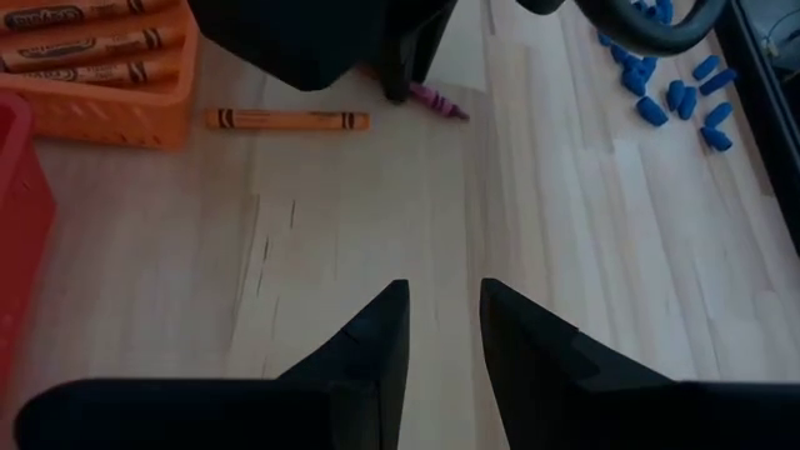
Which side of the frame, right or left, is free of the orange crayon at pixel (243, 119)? right
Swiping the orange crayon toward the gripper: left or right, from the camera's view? right
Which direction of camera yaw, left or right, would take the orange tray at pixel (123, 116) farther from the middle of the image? right
